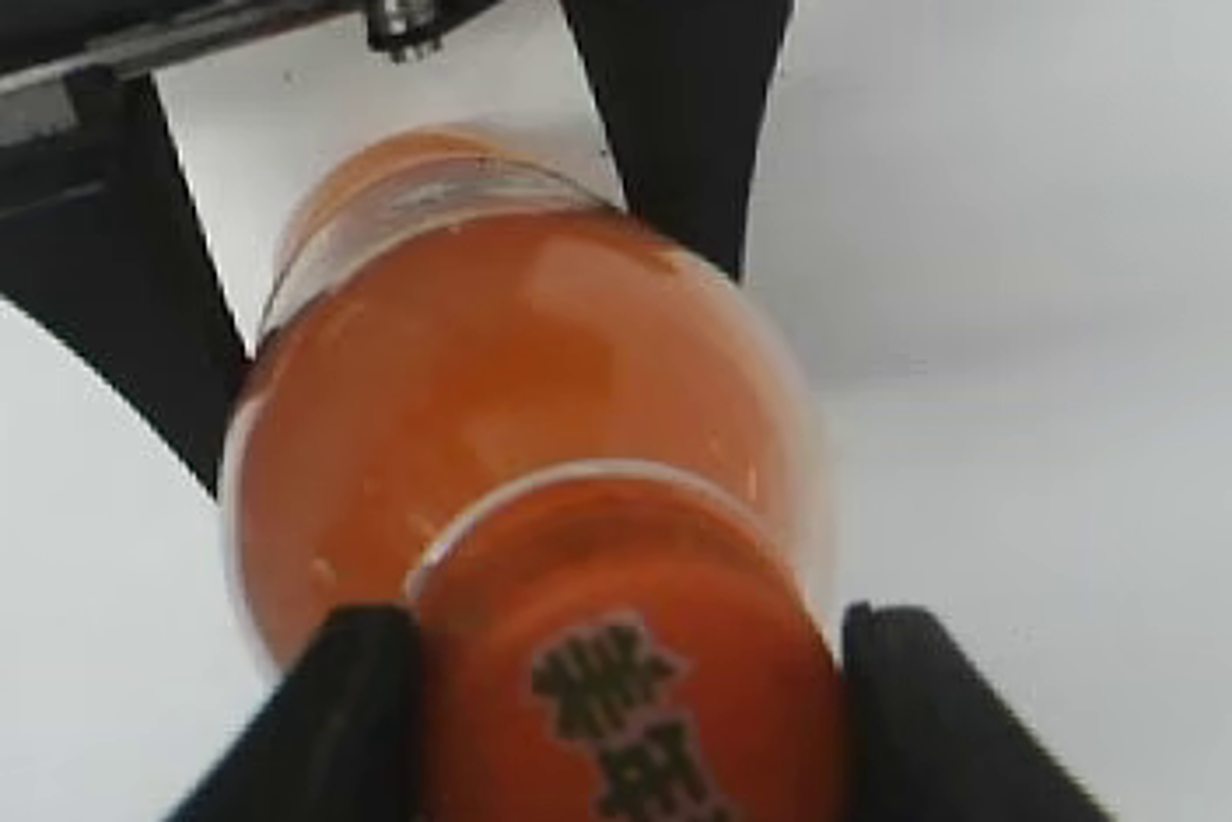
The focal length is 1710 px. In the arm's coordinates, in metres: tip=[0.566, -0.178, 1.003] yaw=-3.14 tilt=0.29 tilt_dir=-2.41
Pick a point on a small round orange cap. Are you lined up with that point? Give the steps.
Small round orange cap: pixel (638, 778)
Going straight down, the gripper lands at: (635, 755)
Gap right in the picture ≈ -0.002 m
Gap up in the picture ≈ 0.004 m
Picture right, in the arm's axes = (cos(yaw), sin(yaw)) = (cos(-3.14), sin(-3.14)) = (-1.000, -0.002)
Picture up, in the arm's axes = (-sin(yaw), cos(yaw)) = (0.002, -1.000)
Move = gap right × picture right + gap up × picture up = -0.002 × (-1.000, -0.002) + 0.004 × (0.002, -1.000) = (0.002, -0.004) m
Target = tip + move = (0.566, -0.178) + (0.002, -0.004) = (0.568, -0.182) m
Distance to move = √(0.002² + (-0.004)²) = 0.004 m
Lined up (within 0.02 m)? 0.004 < 0.02, so yes
